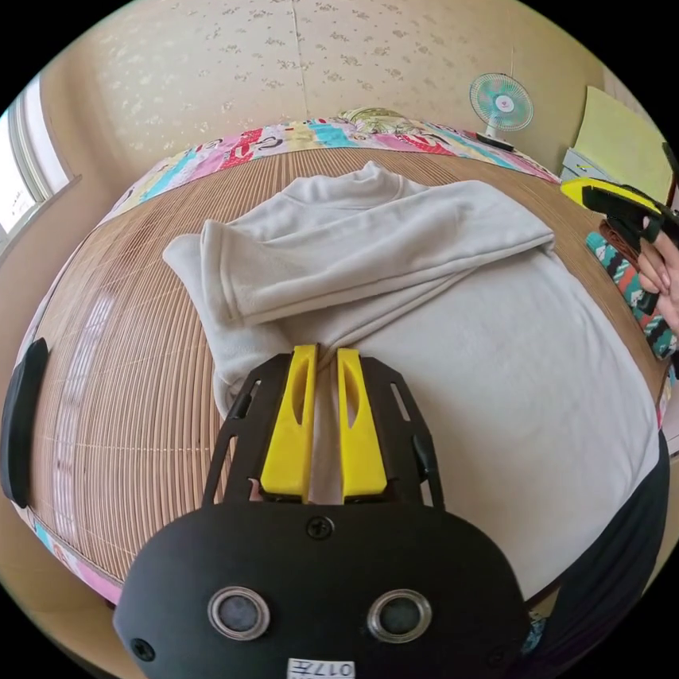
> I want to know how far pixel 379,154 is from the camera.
509 mm.
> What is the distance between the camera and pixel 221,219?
326 mm.
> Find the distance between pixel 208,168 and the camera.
560 mm.
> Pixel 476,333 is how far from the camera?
175 mm.
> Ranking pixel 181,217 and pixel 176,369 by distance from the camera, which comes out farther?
Pixel 181,217.
